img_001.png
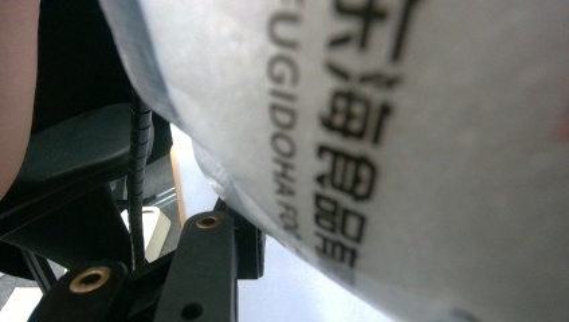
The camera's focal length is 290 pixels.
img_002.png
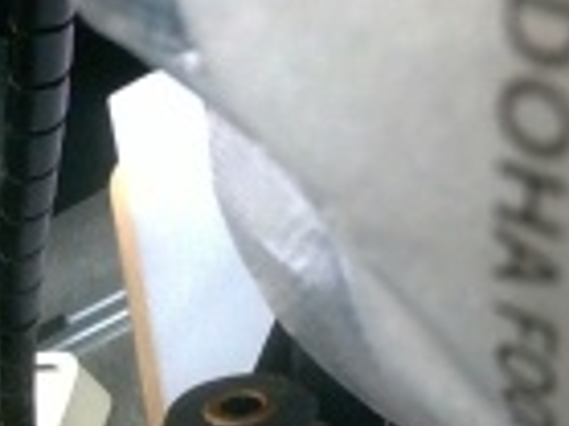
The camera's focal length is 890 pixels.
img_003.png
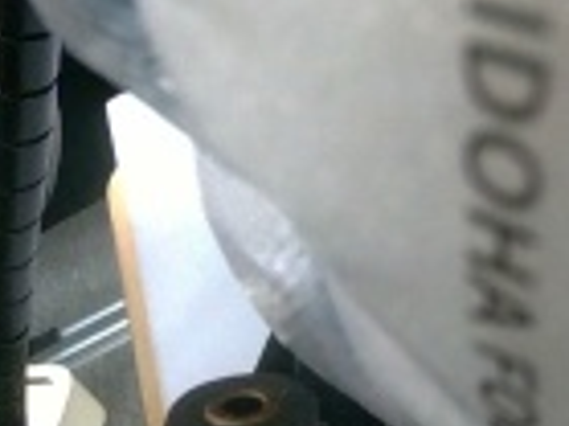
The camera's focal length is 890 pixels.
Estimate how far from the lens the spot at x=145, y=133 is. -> 36.5 cm.
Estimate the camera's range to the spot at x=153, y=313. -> 30.0 cm.
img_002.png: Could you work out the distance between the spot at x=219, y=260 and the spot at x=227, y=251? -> 0.4 cm.
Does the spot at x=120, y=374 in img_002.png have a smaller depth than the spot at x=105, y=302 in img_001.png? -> Nope.
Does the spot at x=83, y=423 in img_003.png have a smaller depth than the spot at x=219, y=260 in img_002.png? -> Nope.
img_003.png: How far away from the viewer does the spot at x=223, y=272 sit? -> 29.7 cm.
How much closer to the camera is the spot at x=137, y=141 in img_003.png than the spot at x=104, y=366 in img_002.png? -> 88.7 cm.
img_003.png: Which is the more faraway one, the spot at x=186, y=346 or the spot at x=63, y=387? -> The spot at x=63, y=387.
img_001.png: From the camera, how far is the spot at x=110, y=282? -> 6.7 cm.
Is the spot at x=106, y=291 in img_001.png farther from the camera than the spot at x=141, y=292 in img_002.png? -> Nope.
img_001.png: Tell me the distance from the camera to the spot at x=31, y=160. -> 21.7 cm.
